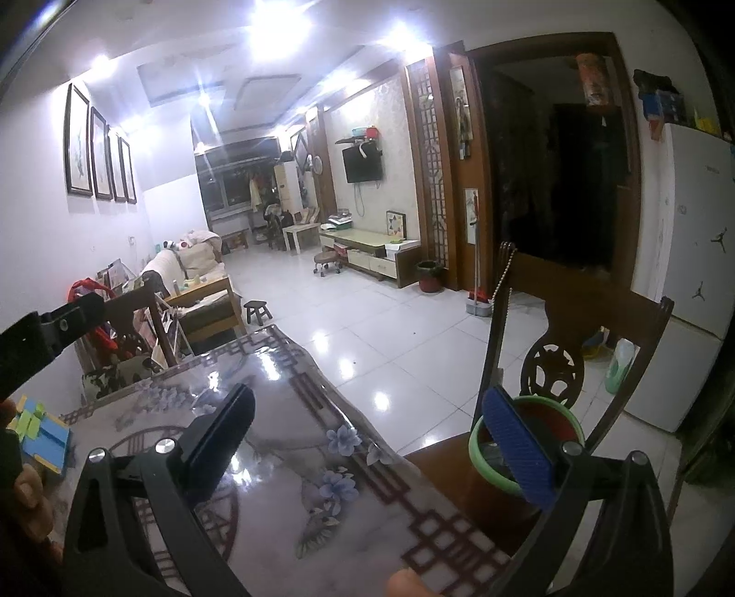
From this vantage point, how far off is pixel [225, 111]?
2.89 metres

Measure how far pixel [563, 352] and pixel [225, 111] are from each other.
4.46 metres

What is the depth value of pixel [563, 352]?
0.50 metres

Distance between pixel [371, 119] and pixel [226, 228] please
4.08 metres

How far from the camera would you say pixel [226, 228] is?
5.42 metres

